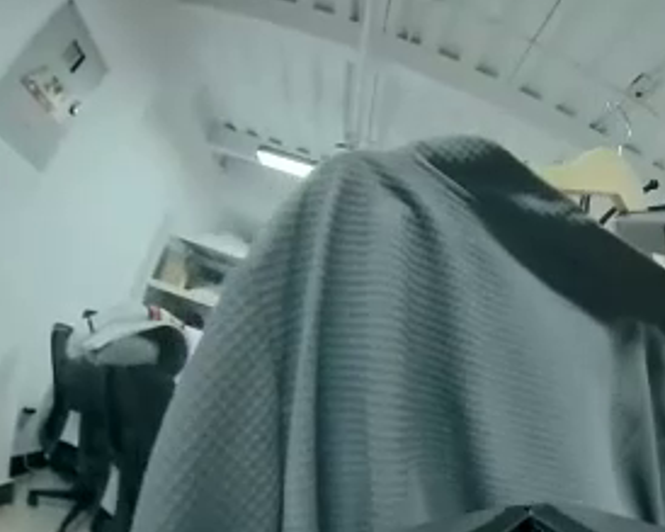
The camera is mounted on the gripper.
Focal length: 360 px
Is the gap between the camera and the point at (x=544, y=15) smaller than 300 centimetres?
Yes.

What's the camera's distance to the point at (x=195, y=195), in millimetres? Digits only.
3656

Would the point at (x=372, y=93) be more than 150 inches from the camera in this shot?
No.

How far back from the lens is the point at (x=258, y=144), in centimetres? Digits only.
359.5

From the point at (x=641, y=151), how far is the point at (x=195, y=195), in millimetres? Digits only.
3640

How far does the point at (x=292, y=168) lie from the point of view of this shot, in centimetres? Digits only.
286.0

